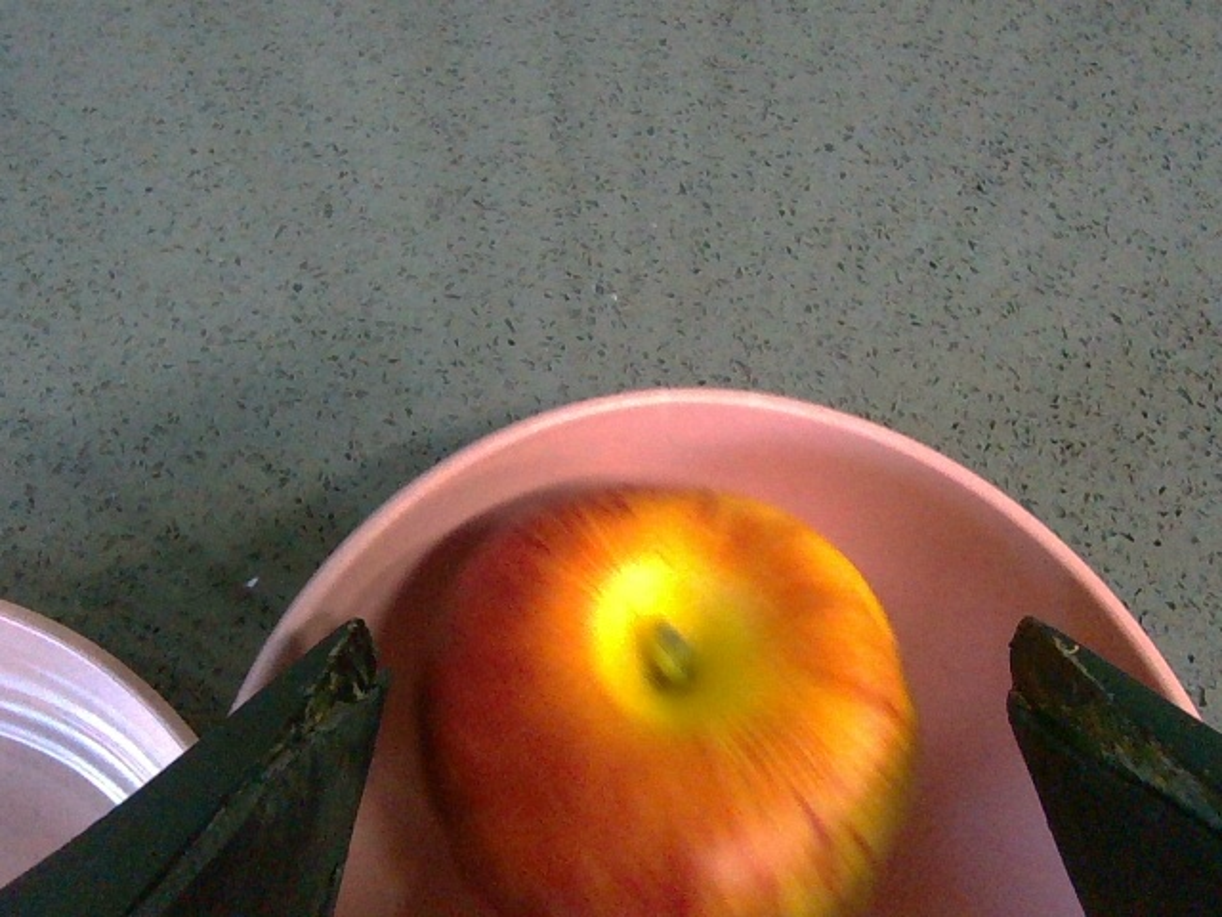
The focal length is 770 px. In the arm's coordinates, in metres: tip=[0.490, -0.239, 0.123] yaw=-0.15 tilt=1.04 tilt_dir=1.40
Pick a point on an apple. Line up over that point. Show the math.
Apple: pixel (657, 736)
Spot straight below the gripper: (677, 629)
Offset right in the image ≈ -0.004 m
Offset up in the image ≈ -0.015 m
Image right, in the arm's axes = (cos(yaw), sin(yaw)) = (cos(-0.15), sin(-0.15)) = (0.989, -0.149)
Image up, in the arm's axes = (-sin(yaw), cos(yaw)) = (0.149, 0.989)
Move = offset right × image right + offset up × image up = -0.004 × (0.989, -0.149) + (-0.015) × (0.149, 0.989) = (-0.006, -0.014) m
New position = tip + move = (0.490, -0.239) + (-0.006, -0.014) = (0.484, -0.253) m
Distance to move = √((-0.006)² + (-0.014)²) = 0.015 m
Lined up already (within 0.02 m)? 0.015 < 0.02, so yes
